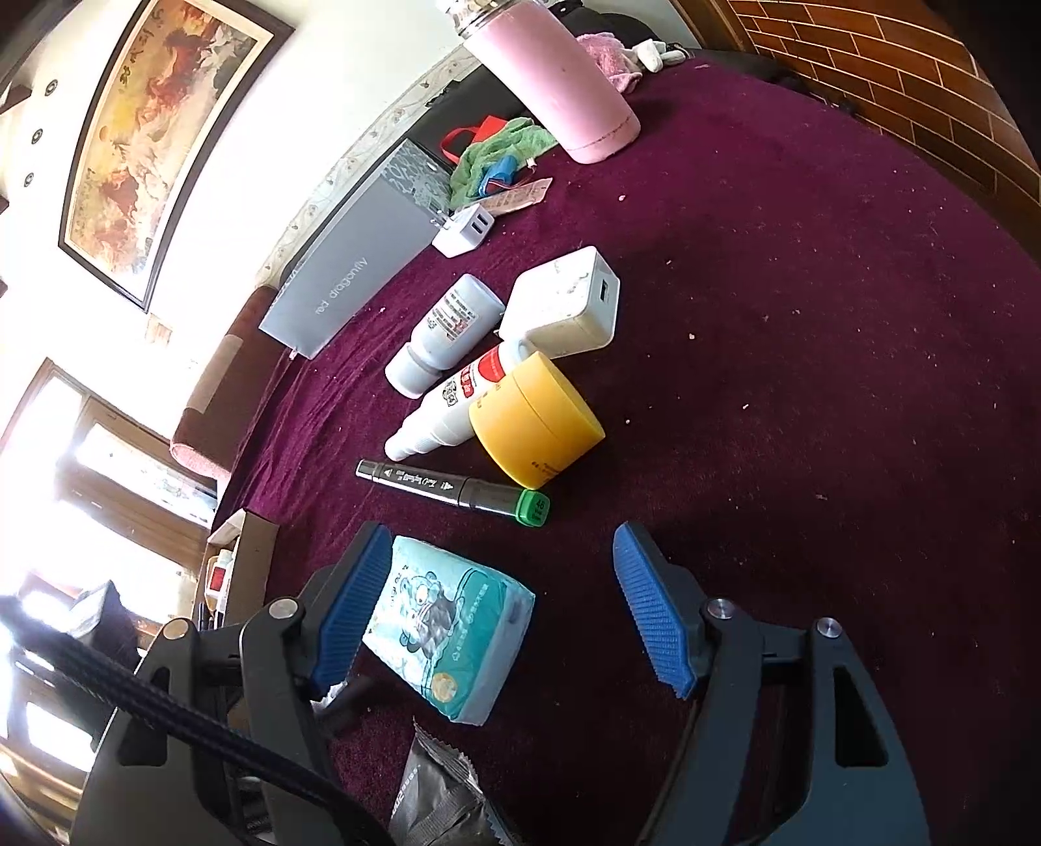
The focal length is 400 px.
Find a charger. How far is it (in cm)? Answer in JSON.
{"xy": [567, 303], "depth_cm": 15.5}
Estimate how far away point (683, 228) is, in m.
0.158
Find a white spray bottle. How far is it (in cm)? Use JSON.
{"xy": [443, 410], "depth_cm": 17.4}
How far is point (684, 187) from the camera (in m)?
0.170
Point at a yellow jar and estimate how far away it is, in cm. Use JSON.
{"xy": [534, 423], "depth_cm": 12.3}
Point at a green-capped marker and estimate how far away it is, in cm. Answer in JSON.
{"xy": [456, 485], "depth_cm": 16.1}
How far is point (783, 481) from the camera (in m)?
0.090
